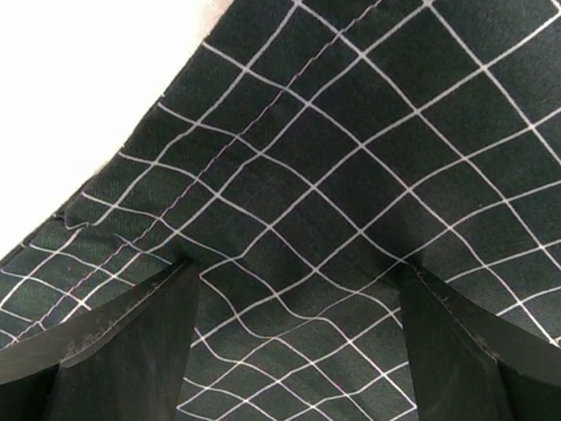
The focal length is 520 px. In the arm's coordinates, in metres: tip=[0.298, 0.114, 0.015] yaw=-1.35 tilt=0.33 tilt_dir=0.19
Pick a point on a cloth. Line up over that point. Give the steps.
Cloth: at (482, 87)
Where the gripper would land: (298, 273)
Gap right in the image ≈ 0.043 m
Gap up in the image ≈ 0.056 m
Image right, in the arm's axes = (cos(yaw), sin(yaw)) = (cos(-1.35), sin(-1.35)) = (0.219, -0.976)
Image up, in the arm's axes = (-sin(yaw), cos(yaw)) = (0.976, 0.219)
Move = gap right × image right + gap up × image up = 0.043 × (0.219, -0.976) + 0.056 × (0.976, 0.219) = (0.064, -0.030) m
New position = tip + move = (0.298, 0.114) + (0.064, -0.030) = (0.362, 0.084) m
Distance to move = √(0.064² + (-0.030)²) = 0.071 m
Already lined up (within 0.02 m)? 0.071 ≥ 0.02, so no
